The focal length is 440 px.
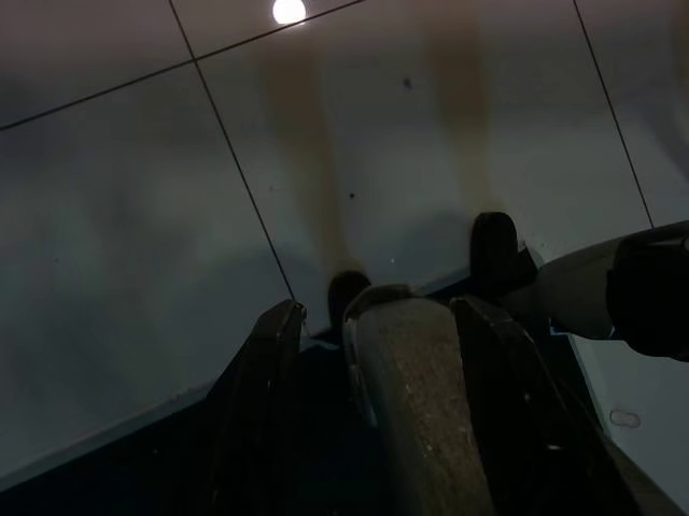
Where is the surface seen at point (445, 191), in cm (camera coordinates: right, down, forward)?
(14.3, -9.6, 64.7)

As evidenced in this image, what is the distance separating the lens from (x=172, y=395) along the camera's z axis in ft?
1.951

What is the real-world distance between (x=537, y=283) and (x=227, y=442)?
0.520 m

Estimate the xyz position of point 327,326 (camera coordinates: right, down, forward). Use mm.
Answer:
(-29, 99, 628)

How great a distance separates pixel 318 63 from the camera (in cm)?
60.5

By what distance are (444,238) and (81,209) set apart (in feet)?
1.637

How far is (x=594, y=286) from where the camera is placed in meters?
0.386

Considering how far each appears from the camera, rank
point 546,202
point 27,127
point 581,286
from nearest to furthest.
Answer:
1. point 581,286
2. point 27,127
3. point 546,202

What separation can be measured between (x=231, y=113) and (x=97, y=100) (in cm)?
17.1

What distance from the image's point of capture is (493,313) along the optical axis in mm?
93

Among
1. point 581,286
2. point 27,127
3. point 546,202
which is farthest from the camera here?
point 546,202

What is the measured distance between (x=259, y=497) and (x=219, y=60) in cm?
62.0

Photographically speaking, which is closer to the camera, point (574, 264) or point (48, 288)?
point (574, 264)

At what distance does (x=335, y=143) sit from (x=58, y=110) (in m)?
0.361

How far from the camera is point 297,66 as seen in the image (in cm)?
60.1

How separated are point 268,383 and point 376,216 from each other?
0.566 m

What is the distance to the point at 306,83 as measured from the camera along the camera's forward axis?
604 millimetres

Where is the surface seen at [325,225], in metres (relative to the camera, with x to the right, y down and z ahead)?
(-0.032, -0.045, 0.622)

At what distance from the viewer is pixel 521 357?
0.080 meters

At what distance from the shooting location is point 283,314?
0.309 ft

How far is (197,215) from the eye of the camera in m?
0.595

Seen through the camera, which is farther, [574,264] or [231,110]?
[231,110]

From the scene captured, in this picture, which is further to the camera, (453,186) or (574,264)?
(453,186)
